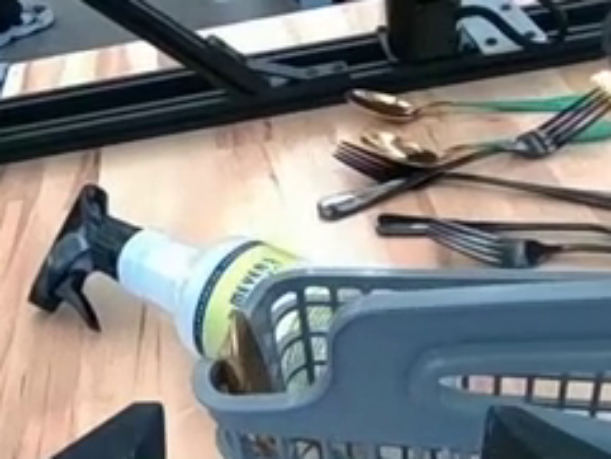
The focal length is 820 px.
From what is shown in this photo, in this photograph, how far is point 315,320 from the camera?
27.9cm

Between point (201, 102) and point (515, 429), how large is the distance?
55.8 centimetres

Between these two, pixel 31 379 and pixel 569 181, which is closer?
pixel 31 379

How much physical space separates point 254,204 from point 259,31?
257 mm

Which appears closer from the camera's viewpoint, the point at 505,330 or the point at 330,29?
the point at 505,330

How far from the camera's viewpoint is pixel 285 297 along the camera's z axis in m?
0.271

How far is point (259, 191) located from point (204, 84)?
14.1 centimetres

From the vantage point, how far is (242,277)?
0.388 meters

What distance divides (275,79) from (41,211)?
20.0cm

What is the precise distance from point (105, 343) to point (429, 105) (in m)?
0.303

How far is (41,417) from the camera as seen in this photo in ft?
1.363

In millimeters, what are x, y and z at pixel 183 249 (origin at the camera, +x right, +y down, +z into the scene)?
(-64, 11, 429)

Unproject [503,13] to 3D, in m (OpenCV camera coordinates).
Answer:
(0.151, -0.164, 0.662)

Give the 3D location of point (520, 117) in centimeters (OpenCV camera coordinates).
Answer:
(14.9, -7.6, 59.5)

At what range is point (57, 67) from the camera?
29.39 inches

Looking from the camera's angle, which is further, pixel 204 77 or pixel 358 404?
pixel 204 77

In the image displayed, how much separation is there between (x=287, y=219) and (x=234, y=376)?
309 millimetres

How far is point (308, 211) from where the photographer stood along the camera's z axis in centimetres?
53.6

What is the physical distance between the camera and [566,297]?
160mm

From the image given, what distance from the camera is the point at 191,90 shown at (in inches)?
26.01

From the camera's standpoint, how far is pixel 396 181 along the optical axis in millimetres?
543

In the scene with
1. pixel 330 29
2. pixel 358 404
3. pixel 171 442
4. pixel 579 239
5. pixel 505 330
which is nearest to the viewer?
pixel 505 330

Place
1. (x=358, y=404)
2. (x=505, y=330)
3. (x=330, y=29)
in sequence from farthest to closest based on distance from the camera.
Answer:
(x=330, y=29) → (x=358, y=404) → (x=505, y=330)
